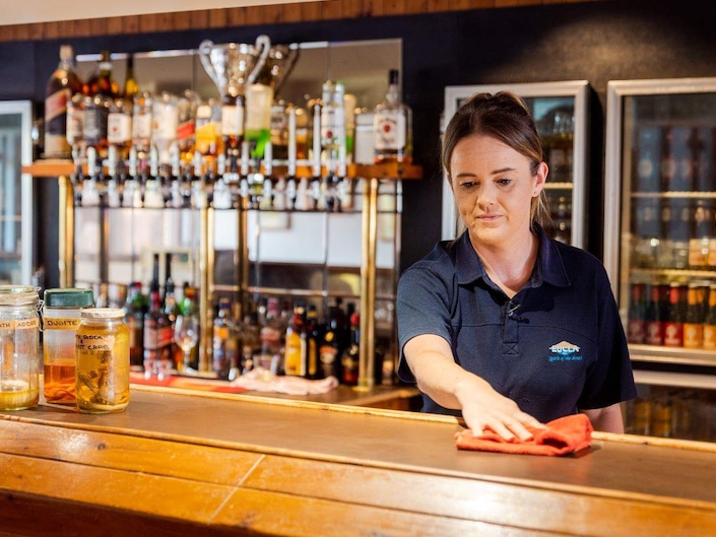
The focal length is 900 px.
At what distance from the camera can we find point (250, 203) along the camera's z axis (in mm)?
4443

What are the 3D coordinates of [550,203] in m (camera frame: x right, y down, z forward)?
(0.85, -0.29, 3.96)

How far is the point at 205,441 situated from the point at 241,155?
109 inches

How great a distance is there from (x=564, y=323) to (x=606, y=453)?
535 millimetres

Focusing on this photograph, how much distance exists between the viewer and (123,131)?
4285 mm

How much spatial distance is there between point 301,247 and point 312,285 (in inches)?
8.0

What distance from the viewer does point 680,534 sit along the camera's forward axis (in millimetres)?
1122

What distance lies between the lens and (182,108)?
4353mm

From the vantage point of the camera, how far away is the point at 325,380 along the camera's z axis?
13.3 ft

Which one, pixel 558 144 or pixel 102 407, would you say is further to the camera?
pixel 558 144

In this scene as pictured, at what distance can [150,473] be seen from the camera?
1.39m

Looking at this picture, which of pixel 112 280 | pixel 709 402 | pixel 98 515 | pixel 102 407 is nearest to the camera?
pixel 98 515

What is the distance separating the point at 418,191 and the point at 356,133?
1.31ft

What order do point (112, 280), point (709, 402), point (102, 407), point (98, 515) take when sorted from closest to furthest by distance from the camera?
point (98, 515) < point (102, 407) < point (709, 402) < point (112, 280)

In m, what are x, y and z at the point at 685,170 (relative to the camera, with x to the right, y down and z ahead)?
(1.41, -0.42, 3.85)

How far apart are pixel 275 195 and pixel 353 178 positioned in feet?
1.94

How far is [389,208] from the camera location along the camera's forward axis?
4.31m

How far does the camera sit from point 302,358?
4177mm

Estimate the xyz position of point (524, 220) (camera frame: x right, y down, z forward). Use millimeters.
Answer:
(366, -105, 1969)

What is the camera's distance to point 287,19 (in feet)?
14.6

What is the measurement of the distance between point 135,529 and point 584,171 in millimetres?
2846

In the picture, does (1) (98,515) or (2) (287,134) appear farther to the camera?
(2) (287,134)

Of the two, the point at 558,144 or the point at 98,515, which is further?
the point at 558,144
